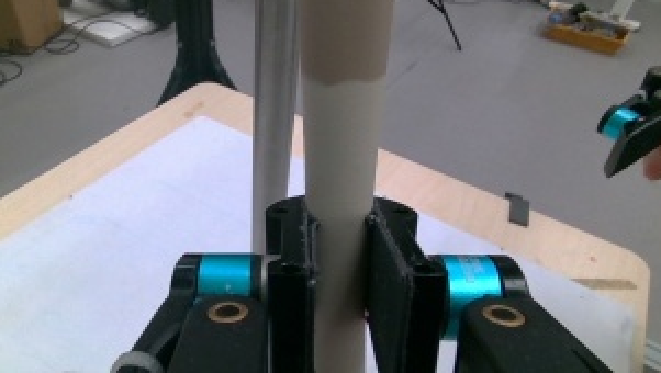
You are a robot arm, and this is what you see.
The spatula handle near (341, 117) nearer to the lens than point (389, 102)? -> yes
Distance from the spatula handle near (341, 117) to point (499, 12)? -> It comes to 10.6 feet.
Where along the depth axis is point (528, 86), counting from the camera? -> 7.4 feet, roughly.
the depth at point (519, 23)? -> That's 9.4 feet.
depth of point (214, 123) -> Somewhere near 1.9 feet.
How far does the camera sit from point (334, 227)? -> It's roughly 0.3 feet from the lens.
